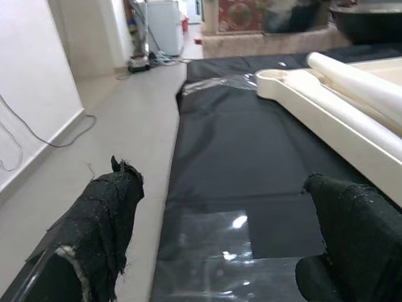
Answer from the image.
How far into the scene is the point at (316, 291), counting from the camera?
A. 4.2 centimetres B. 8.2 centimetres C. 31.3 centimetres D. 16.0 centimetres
B
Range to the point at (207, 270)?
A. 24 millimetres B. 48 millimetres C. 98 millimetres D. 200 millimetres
D
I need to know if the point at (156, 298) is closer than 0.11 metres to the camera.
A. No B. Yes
A
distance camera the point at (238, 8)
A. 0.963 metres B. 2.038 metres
A
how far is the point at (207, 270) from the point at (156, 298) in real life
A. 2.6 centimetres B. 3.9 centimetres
B
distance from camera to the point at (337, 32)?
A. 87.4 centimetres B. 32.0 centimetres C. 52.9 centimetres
A
